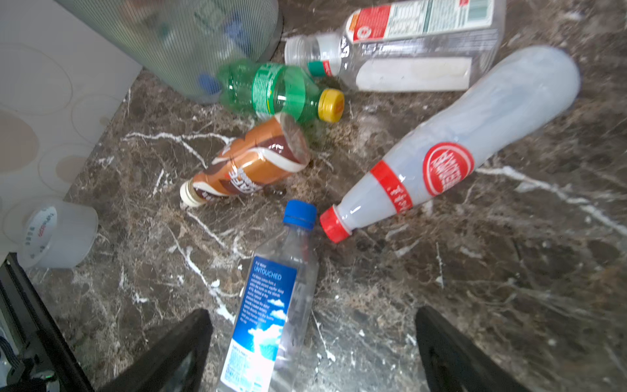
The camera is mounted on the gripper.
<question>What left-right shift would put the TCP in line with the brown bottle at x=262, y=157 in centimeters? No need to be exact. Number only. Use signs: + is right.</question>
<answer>-5</answer>
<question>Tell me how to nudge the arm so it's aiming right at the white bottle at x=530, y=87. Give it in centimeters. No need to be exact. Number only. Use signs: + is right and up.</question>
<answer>+15, +8</answer>
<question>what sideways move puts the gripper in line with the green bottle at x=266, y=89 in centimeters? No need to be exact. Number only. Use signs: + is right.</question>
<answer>-5</answer>
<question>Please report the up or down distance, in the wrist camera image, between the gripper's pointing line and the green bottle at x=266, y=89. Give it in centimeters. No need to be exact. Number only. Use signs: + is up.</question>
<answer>+8</answer>
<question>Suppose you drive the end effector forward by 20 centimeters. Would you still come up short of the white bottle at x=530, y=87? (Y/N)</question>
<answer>N</answer>
